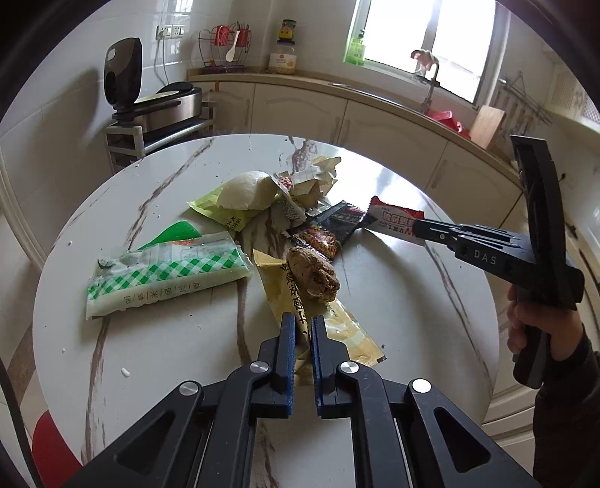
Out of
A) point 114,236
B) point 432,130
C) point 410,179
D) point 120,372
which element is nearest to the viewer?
point 120,372

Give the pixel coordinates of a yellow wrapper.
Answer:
(279, 285)

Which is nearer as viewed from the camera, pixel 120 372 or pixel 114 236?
pixel 120 372

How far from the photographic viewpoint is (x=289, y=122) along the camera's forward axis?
860 millimetres

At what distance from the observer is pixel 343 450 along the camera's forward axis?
11.0 cm

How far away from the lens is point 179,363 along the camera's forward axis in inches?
5.13

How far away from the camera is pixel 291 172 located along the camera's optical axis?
0.32 metres

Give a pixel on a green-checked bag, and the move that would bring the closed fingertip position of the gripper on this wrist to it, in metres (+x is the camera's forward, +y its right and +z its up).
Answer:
(165, 274), offset (0.014, -0.093, 0.026)

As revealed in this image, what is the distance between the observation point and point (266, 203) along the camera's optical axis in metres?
0.22

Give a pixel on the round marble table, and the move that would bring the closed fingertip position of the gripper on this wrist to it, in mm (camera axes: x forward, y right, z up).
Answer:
(394, 319), offset (50, 78, -13)

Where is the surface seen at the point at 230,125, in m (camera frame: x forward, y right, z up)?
(0.940, -0.325, 0.643)

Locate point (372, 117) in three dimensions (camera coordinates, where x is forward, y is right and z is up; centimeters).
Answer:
(73.3, 27.1, 54.2)

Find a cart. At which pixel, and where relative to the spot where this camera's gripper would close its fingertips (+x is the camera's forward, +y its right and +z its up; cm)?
(138, 142), offset (42.1, -51.7, 41.9)

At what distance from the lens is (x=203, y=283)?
15.8cm

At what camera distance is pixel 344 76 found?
3.348 ft

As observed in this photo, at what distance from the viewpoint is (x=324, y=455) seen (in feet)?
0.35

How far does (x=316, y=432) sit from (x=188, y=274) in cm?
13.3

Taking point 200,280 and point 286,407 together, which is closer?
point 286,407

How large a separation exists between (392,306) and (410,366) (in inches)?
2.15

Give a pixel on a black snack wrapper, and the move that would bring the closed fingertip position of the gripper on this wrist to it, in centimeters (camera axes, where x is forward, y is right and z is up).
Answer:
(330, 229), offset (9.0, 2.9, 6.6)

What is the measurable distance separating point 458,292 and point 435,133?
2.492 feet

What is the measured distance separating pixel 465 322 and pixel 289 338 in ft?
0.64
